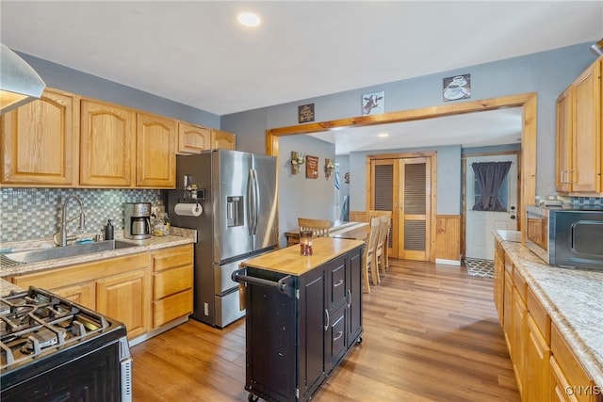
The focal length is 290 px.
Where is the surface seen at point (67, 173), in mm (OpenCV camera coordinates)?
(-1834, -214, 2246)

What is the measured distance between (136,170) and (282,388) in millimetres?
2260

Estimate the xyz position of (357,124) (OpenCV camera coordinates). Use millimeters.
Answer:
(575, -782, 2939)

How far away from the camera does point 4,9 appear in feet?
5.42

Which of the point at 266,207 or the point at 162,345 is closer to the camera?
the point at 162,345

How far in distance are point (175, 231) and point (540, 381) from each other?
3053 mm

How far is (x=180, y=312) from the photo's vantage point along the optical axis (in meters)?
2.82

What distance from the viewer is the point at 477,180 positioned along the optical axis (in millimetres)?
5637

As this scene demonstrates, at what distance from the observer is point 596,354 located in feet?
2.76

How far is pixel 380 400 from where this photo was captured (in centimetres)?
187

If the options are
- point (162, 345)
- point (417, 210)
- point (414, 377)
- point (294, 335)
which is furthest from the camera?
point (417, 210)

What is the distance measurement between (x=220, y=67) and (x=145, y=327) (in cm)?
235

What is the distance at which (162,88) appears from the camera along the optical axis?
291 cm

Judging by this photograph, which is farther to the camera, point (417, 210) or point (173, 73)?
point (417, 210)

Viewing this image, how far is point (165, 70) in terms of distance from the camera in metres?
2.47

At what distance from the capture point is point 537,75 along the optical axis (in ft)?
7.11

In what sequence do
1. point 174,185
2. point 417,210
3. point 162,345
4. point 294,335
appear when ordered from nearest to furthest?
point 294,335, point 162,345, point 174,185, point 417,210

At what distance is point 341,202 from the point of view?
7.73 metres

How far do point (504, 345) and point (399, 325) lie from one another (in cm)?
89

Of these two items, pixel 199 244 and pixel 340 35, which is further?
pixel 199 244

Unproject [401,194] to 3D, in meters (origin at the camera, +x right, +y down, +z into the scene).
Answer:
(2.05, -0.14, 5.87)

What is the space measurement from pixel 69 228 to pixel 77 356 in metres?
2.14

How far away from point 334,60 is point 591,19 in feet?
5.23
